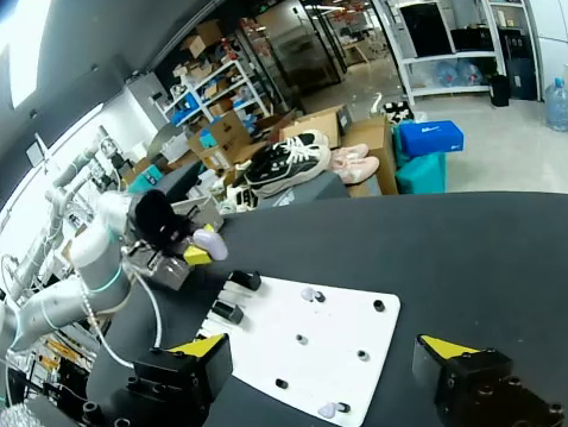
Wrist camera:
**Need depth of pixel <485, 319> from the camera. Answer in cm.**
~17.9 cm

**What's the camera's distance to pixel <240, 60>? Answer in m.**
~3.056 m

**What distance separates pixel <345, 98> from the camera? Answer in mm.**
~3781 mm

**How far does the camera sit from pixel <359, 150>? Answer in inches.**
~39.1 in

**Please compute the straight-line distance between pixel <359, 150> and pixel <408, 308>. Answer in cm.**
~85.7 cm

